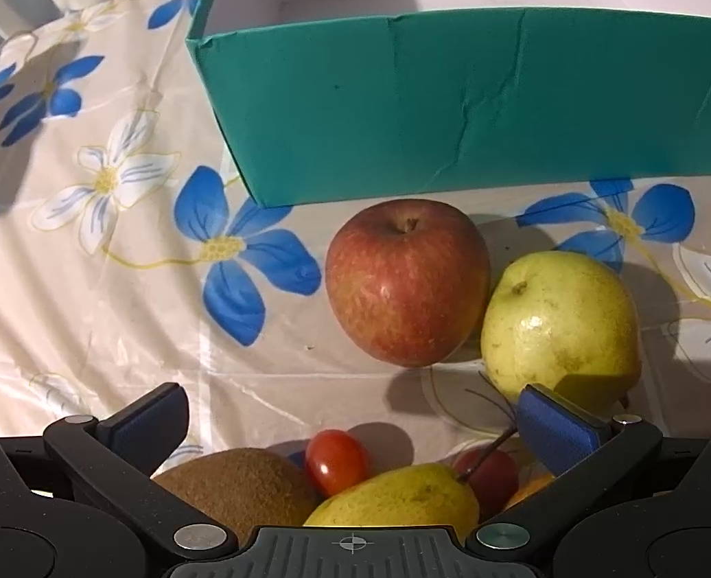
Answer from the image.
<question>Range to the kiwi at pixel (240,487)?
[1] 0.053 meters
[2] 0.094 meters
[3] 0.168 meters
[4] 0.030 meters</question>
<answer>3</answer>
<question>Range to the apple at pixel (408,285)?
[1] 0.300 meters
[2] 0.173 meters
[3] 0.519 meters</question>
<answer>2</answer>
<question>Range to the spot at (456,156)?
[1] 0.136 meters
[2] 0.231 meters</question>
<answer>2</answer>
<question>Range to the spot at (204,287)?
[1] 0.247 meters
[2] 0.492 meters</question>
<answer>1</answer>
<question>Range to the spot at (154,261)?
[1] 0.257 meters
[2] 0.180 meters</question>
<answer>1</answer>
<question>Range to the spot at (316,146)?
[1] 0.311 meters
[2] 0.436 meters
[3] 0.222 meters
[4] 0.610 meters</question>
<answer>3</answer>
